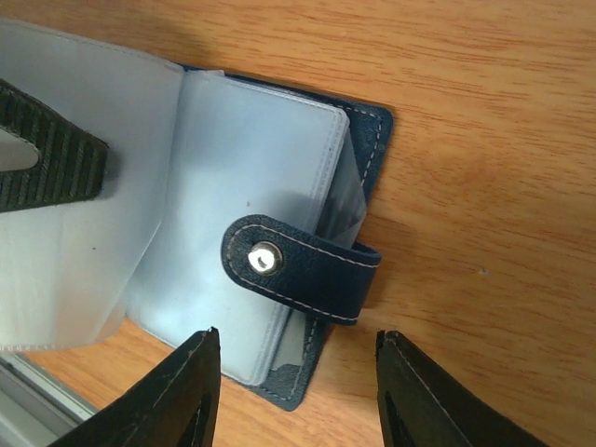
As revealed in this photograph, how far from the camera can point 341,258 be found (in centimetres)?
9.9

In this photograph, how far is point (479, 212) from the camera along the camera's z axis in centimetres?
10.2

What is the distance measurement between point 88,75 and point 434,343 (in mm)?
123

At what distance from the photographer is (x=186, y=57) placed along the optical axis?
0.14m

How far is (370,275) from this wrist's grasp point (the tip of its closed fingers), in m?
0.03

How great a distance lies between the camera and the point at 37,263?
101 mm

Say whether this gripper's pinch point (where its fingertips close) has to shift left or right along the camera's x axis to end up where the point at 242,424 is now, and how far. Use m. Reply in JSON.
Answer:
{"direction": "left", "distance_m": 0.020}

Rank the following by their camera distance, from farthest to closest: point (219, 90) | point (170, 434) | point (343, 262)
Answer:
point (219, 90)
point (343, 262)
point (170, 434)

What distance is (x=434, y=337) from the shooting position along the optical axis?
10.7 centimetres

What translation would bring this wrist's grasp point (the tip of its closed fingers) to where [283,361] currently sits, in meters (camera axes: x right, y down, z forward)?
(-0.005, 0.013, 0.027)

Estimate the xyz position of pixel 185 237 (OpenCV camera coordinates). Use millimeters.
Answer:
(-37, 6, 125)

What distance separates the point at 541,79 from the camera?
0.313ft

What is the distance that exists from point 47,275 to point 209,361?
54mm

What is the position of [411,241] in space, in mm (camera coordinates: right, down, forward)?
(35, 6, 109)

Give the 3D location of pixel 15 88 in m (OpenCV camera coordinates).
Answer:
(-0.066, -0.031, 0.086)

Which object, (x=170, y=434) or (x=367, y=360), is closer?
(x=170, y=434)

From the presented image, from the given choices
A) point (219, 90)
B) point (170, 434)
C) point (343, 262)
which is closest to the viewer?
point (170, 434)

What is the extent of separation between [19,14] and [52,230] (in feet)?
0.47

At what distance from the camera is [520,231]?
0.322 feet

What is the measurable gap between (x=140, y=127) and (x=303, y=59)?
0.06 m

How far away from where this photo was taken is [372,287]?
4.48 inches

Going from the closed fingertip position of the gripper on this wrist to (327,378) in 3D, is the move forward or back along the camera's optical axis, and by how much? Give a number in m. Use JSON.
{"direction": "forward", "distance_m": 0.025}

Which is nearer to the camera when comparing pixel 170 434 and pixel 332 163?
pixel 170 434

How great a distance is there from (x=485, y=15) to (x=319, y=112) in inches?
2.06

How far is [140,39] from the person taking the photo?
148mm

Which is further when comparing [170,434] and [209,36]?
[209,36]

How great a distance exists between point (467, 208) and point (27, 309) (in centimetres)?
12.8
